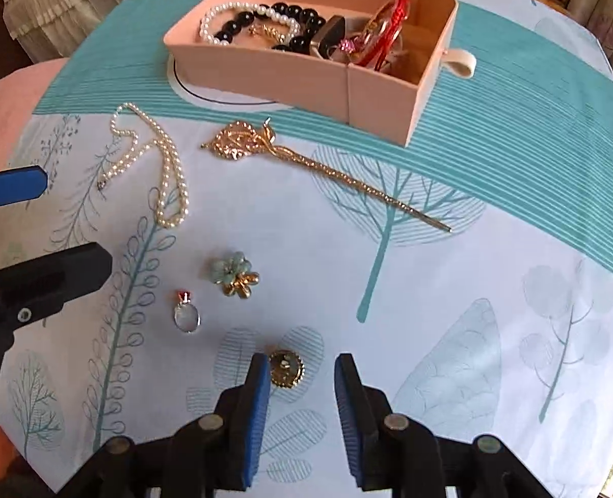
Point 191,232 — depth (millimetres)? 171 millimetres
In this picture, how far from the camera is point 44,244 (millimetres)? 193 millimetres
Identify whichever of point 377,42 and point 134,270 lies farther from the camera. point 134,270
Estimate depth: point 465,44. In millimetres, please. 187 millimetres
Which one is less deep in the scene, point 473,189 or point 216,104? point 473,189
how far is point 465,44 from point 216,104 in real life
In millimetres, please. 200 millimetres
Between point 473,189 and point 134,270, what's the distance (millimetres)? 204 millimetres
